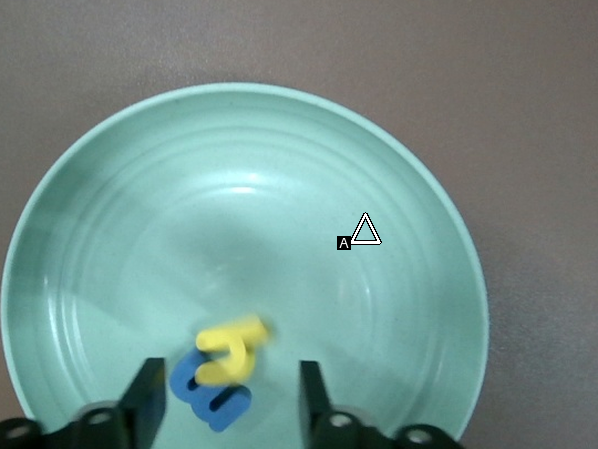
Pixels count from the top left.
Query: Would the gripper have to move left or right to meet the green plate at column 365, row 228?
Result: right
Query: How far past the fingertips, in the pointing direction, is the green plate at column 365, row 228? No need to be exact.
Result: 24 mm
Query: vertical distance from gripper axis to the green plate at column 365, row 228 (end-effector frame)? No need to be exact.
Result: up: 62 mm
